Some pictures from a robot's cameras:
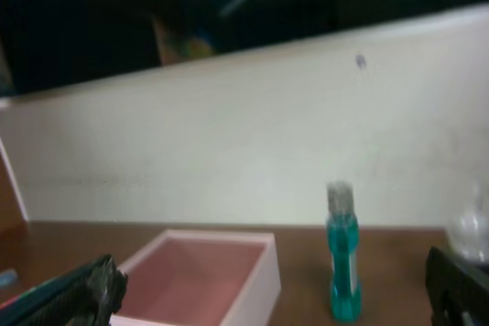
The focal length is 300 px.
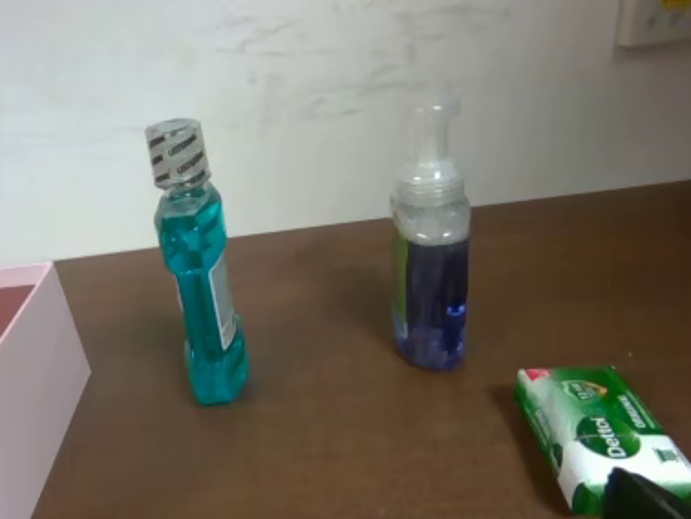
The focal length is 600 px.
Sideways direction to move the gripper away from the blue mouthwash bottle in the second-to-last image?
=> left
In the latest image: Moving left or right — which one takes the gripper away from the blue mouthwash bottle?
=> right
